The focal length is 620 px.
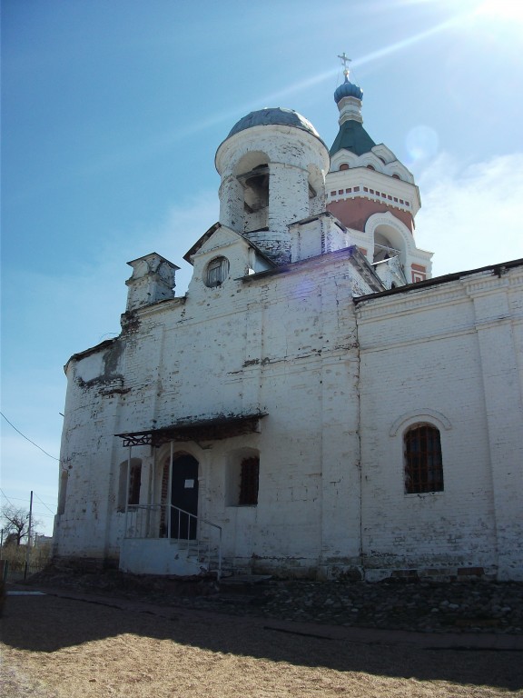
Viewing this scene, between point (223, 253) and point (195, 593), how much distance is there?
861 cm

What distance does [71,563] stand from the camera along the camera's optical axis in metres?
16.5

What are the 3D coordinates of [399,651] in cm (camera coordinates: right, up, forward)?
(160, -352, 719)

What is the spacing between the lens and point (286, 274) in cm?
1484

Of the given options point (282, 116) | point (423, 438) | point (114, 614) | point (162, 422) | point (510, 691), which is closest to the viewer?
point (510, 691)

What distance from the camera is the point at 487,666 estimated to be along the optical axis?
6.43 meters

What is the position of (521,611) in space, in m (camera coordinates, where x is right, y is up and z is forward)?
(3.67, -3.70, 8.72)

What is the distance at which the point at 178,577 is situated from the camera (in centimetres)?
1260

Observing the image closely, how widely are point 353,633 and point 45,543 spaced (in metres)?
35.0

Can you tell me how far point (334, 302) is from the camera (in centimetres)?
1388

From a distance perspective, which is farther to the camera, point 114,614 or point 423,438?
point 423,438

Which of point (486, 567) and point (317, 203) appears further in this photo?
point (317, 203)

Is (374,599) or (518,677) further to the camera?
(374,599)

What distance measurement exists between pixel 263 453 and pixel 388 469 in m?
2.89

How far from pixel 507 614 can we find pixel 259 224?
13610 millimetres

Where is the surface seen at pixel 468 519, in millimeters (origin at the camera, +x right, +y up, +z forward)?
(3688, -3026, 10977)

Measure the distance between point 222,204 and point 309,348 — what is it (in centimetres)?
691

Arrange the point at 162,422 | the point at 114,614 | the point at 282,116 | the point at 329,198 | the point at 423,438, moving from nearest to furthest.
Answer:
the point at 114,614, the point at 423,438, the point at 162,422, the point at 282,116, the point at 329,198

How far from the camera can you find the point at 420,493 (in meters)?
11.7

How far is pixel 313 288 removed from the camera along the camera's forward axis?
14.4 meters

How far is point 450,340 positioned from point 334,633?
6.13 m

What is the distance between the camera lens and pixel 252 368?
14438mm

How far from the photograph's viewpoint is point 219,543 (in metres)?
13.4
